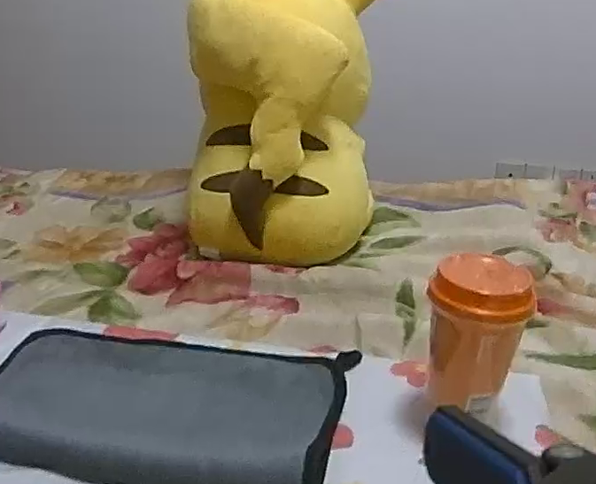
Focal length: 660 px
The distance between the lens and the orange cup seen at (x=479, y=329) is 44.9 cm.
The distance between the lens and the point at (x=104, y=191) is 107.6 cm.
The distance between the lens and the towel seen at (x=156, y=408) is 50.6 cm.
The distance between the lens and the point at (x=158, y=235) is 92.4 cm.
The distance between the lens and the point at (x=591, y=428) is 52.7 cm.
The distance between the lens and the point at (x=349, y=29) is 81.2 cm.
